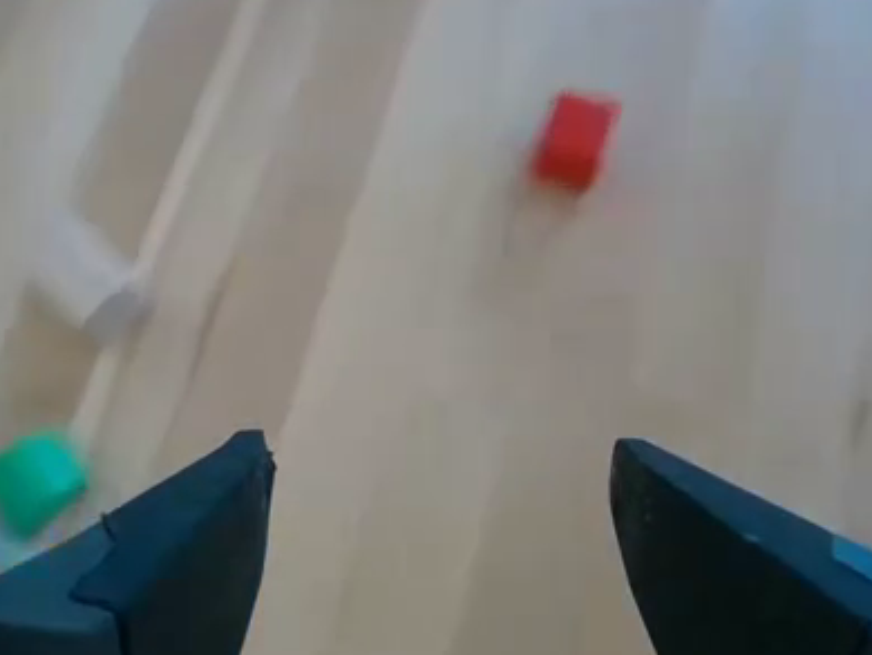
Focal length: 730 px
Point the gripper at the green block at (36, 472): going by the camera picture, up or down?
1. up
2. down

2.

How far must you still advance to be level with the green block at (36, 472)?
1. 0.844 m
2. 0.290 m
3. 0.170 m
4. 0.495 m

3.

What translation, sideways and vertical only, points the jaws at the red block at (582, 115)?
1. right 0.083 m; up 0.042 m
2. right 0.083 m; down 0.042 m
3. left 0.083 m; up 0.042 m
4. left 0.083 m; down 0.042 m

1.

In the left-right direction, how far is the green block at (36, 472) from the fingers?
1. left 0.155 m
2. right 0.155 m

1.

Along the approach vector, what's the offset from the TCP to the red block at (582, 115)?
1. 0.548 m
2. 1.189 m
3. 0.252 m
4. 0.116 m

3.

